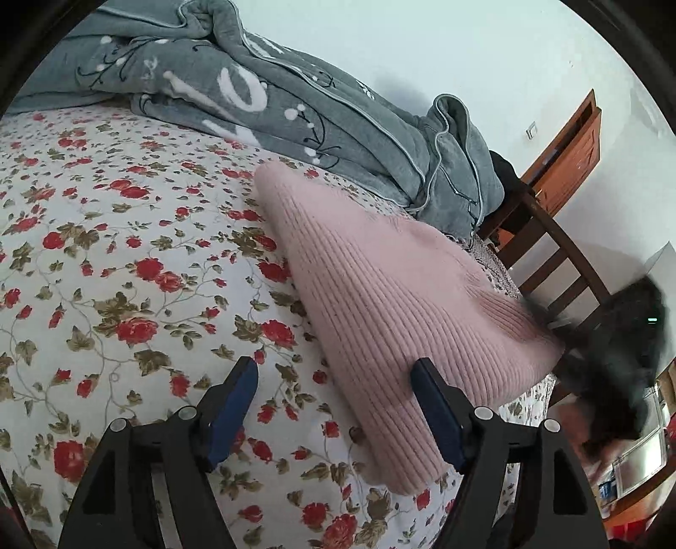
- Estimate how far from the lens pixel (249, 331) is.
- Somewhere near 14.1 cm.
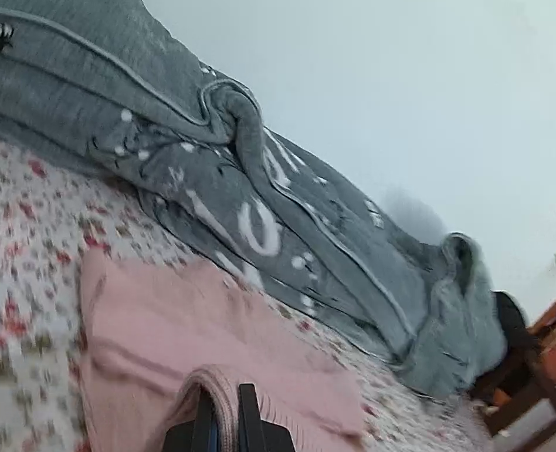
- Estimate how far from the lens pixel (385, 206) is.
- Somewhere near 100.6 cm.
